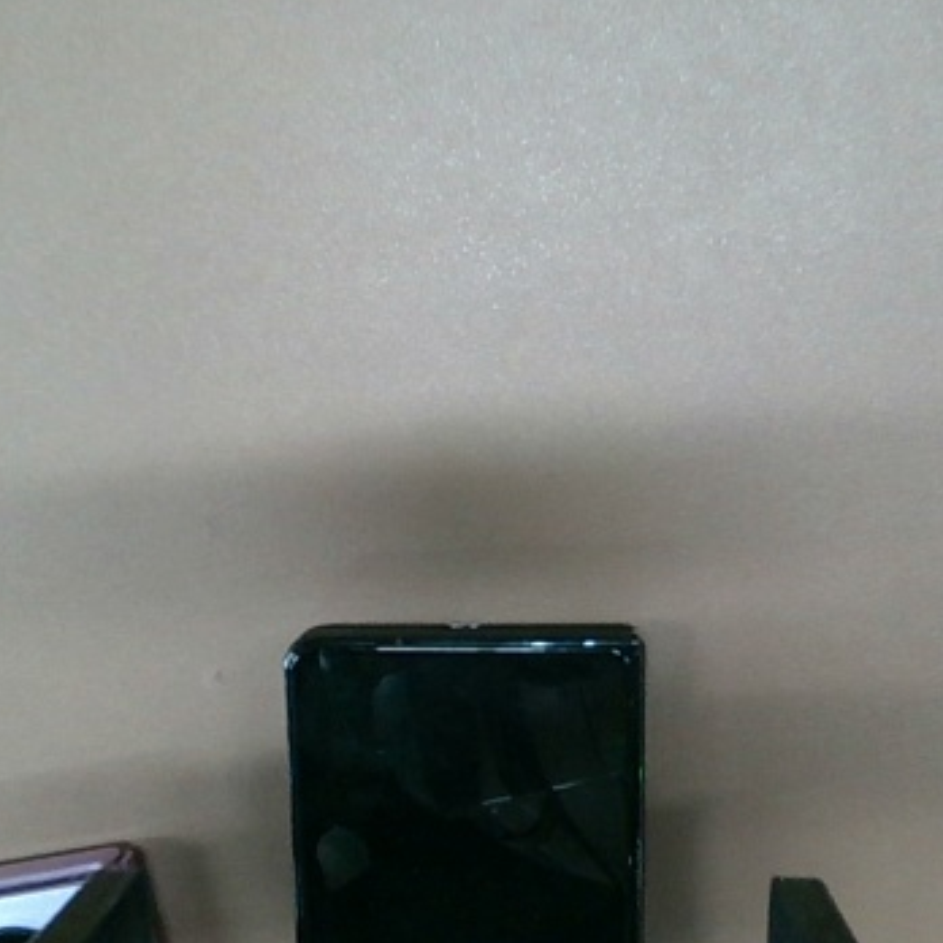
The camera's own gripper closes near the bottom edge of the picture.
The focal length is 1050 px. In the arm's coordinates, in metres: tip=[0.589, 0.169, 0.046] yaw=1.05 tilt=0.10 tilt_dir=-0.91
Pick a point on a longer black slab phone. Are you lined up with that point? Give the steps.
Longer black slab phone: at (462, 754)
Where the gripper would land: (484, 780)
Gap right in the image ≈ -0.004 m
Gap up in the image ≈ 0.006 m
Image right, in the arm's axes = (cos(yaw), sin(yaw)) = (cos(1.05), sin(1.05)) = (0.498, 0.867)
Image up, in the arm's axes = (-sin(yaw), cos(yaw)) = (-0.867, 0.498)
Move = gap right × image right + gap up × image up = -0.004 × (0.498, 0.867) + 0.006 × (-0.867, 0.498) = (-0.007, 0.000) m
New position = tip + move = (0.589, 0.169) + (-0.007, 0.000) = (0.582, 0.169) m
Distance to move = √((-0.007)² + 0.000²) = 0.007 m
Lined up (within 0.02 m)? 0.007 < 0.02, so yes
